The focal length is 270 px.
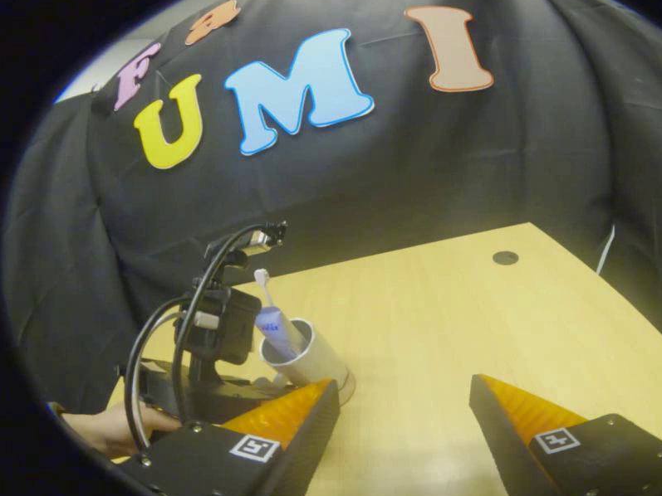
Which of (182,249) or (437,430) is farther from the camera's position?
(182,249)

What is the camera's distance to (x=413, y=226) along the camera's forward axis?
633 mm

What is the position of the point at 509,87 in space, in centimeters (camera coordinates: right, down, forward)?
(35.6, -42.9, 40.1)

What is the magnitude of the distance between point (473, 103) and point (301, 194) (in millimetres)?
476

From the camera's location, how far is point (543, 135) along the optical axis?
42.1 cm

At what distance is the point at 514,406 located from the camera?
8.2cm

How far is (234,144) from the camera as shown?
664 mm

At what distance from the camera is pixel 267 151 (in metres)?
0.648

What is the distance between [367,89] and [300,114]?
0.565 feet

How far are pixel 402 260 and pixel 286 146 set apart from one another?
0.429 m

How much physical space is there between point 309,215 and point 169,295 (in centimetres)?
74.7

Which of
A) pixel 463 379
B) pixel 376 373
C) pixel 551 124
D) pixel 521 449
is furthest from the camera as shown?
pixel 551 124

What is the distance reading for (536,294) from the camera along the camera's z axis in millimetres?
346

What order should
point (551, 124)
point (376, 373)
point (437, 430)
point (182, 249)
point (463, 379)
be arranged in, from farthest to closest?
point (182, 249) > point (551, 124) > point (376, 373) > point (463, 379) > point (437, 430)

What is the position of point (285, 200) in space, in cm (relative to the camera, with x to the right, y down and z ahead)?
(-12.3, -14.0, 69.1)

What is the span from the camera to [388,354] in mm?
366

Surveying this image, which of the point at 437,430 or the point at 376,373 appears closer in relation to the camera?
the point at 437,430

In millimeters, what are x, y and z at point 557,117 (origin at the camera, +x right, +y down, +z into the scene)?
(481, -369, 383)

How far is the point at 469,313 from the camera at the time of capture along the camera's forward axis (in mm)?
377

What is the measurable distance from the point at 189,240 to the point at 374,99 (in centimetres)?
72.6

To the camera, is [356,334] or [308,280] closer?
[356,334]

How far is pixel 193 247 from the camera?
2.746 feet

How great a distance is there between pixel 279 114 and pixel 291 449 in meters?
0.709
